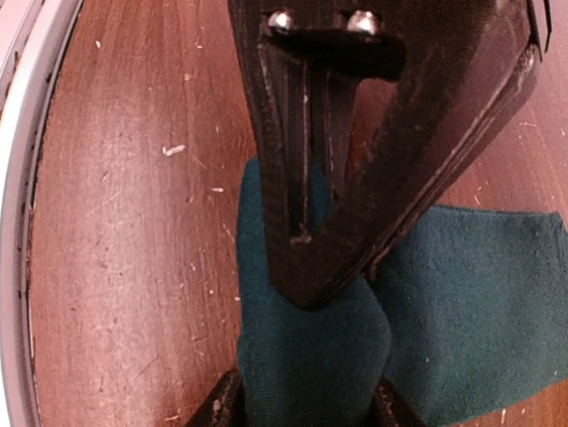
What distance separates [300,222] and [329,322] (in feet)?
0.083

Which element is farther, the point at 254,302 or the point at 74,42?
the point at 74,42

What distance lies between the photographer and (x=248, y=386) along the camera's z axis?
0.079 m

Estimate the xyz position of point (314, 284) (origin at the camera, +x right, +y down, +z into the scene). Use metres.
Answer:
(0.007, 0.016, 0.074)

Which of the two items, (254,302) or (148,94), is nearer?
(254,302)

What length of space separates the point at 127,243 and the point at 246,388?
0.058 metres

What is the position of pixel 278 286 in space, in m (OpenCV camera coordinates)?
(-0.002, 0.018, 0.082)

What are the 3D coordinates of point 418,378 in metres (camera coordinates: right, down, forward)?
(0.046, 0.057, 0.100)

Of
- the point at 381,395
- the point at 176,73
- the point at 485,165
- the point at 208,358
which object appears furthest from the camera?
the point at 485,165

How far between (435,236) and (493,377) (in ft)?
0.215

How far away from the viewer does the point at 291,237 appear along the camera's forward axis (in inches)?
3.02

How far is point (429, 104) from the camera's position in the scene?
0.047 metres

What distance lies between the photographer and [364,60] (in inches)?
2.71

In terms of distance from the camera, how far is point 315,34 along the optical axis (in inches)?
2.36

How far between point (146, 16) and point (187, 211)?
94 millimetres

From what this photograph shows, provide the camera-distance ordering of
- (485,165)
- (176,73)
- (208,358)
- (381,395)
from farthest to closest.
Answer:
1. (485,165)
2. (176,73)
3. (208,358)
4. (381,395)

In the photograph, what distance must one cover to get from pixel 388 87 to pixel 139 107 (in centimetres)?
10.5

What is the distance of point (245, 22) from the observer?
0.070 meters

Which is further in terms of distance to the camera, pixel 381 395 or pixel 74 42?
pixel 74 42

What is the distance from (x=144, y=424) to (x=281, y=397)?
5.2cm

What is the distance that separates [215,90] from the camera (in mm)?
122

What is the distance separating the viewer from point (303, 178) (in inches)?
3.15

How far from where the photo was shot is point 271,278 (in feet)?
0.273
